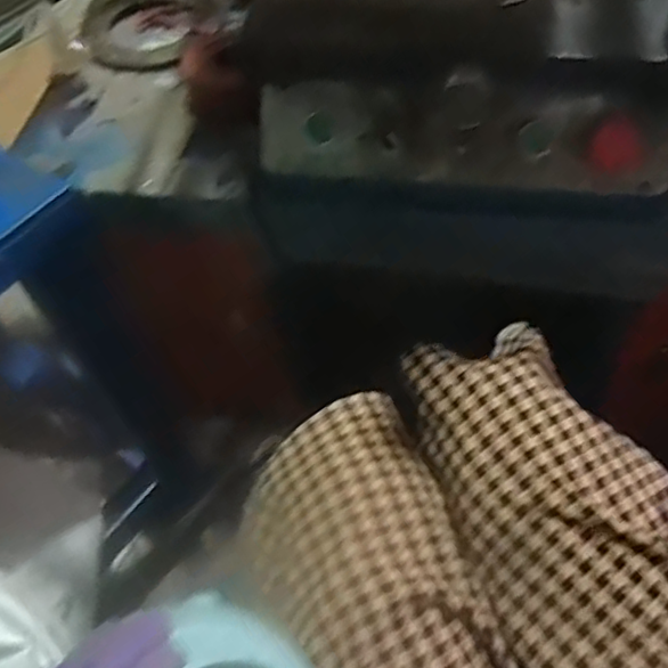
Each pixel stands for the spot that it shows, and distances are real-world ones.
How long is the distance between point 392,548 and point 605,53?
0.377 meters

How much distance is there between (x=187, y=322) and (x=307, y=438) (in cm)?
30.4

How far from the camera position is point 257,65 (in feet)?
1.897

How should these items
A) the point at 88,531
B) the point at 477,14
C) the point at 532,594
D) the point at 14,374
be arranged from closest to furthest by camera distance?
the point at 532,594
the point at 477,14
the point at 88,531
the point at 14,374

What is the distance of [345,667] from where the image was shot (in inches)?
15.21

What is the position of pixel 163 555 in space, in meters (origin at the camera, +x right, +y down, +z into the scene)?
(-0.250, 0.326, 1.071)

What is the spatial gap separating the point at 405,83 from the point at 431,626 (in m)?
0.405

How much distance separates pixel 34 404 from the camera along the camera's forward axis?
1091 millimetres

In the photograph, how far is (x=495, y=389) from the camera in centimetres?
44.7

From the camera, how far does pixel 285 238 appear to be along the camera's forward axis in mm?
679

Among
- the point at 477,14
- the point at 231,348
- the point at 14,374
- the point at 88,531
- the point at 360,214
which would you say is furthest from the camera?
the point at 14,374

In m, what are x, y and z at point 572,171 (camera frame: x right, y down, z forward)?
(0.201, -0.137, 0.586)

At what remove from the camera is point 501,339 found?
0.527 metres

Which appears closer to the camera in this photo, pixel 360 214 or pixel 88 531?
pixel 360 214

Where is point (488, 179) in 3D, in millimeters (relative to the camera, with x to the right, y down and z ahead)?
(136, -136, 618)

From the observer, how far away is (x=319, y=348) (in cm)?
73.3

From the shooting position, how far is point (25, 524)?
77.1cm

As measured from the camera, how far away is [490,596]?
1.387 ft

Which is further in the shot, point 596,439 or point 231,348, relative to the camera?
point 231,348

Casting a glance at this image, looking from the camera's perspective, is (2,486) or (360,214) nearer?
(360,214)

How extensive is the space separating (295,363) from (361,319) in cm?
8.8

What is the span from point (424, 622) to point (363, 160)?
37.0 centimetres

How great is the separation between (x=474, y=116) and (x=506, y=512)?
0.298 metres
